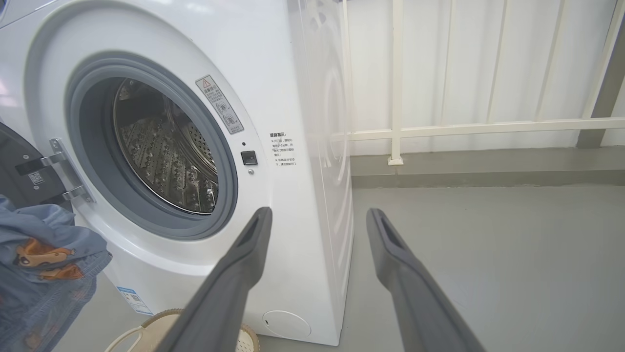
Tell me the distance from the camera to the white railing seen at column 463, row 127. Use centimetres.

It's 107.1 centimeters away.

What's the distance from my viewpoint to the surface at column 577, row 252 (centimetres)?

Estimated at 64.8 centimeters.

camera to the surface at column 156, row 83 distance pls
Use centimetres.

Roughly 32.7 centimeters.

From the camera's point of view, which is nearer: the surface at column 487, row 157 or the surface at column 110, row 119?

The surface at column 110, row 119 is nearer.

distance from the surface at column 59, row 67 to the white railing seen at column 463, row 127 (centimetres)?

Around 131.2 centimeters, point to point.

